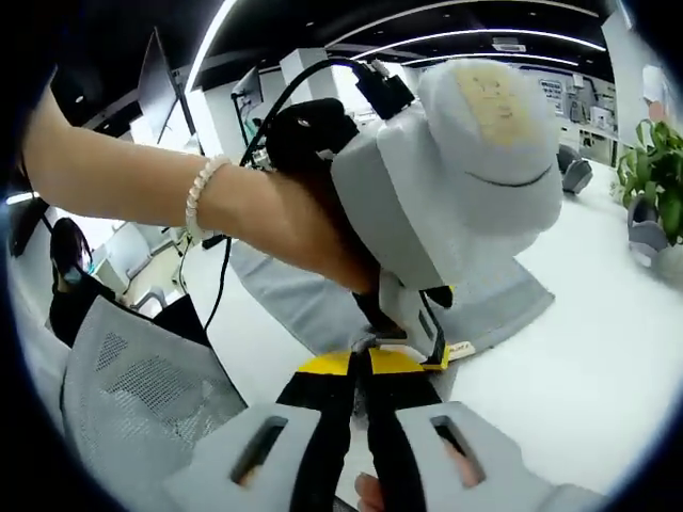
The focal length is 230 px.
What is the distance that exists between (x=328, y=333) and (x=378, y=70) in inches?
10.21

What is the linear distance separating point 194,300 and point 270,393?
0.303 metres

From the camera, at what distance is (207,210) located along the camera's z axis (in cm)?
8.8

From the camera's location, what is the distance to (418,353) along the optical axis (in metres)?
0.129

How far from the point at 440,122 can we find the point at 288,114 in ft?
0.242

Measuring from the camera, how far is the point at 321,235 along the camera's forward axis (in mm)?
98

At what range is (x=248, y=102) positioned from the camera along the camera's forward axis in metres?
1.512

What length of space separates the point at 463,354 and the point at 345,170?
8.33 inches

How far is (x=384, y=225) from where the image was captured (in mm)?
74

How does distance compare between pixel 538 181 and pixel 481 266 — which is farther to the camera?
pixel 481 266

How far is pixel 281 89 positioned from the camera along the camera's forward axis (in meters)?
3.983

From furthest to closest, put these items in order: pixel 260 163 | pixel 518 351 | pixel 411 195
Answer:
1. pixel 260 163
2. pixel 518 351
3. pixel 411 195

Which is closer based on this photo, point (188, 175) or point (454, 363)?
point (188, 175)

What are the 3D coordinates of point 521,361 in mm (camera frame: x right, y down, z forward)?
(170, 113, 159)

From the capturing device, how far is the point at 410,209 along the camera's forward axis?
6.4 cm

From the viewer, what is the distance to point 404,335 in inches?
4.62

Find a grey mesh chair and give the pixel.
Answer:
(139, 395)

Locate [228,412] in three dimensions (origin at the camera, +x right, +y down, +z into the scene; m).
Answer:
(-0.145, 0.191, 0.182)
